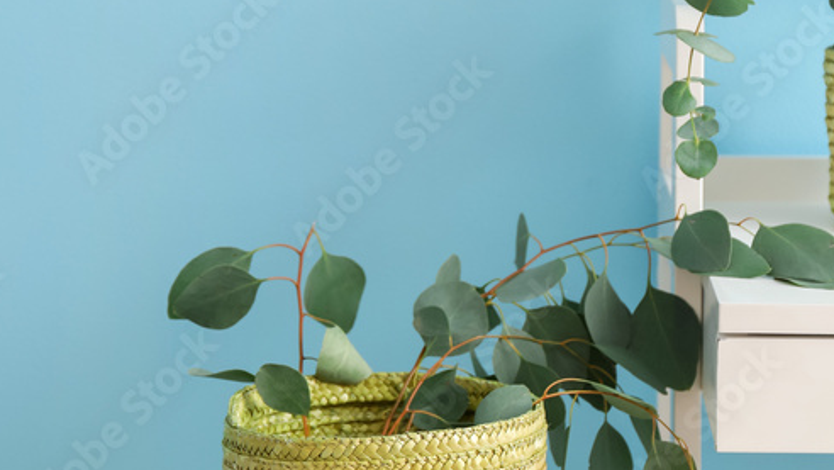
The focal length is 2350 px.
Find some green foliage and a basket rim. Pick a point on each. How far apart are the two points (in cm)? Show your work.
Green foliage: pixel (550, 370), depth ≈ 152.4 cm
Basket rim: pixel (372, 399), depth ≈ 154.0 cm
Gap in the image plane ≈ 11.8 cm
Depth gap = 154.0 - 152.4 = 1.6 cm
Total distance = sqrt(gap in the image plane^2 + depth gap^2) = sqrt(11.8^2 + 1.6^2) = 11.9 cm
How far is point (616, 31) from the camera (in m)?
1.904
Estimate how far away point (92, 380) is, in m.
1.930
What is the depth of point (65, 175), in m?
1.919
